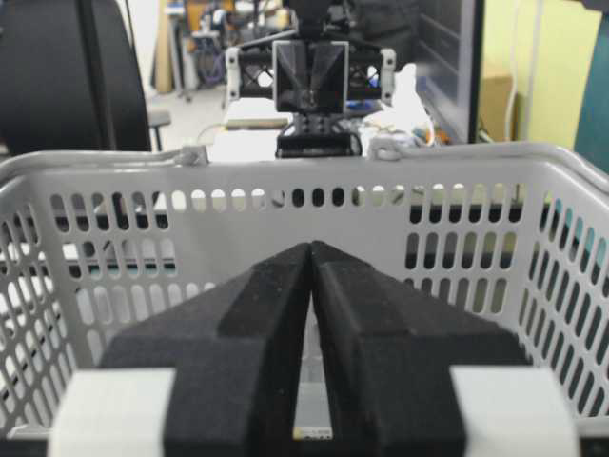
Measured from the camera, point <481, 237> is 42cm away.
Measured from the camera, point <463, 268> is 43cm away.
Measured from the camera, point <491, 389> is 8cm away.
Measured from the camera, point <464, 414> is 8cm away.
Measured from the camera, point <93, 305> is 44cm away.
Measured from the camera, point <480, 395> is 8cm away.
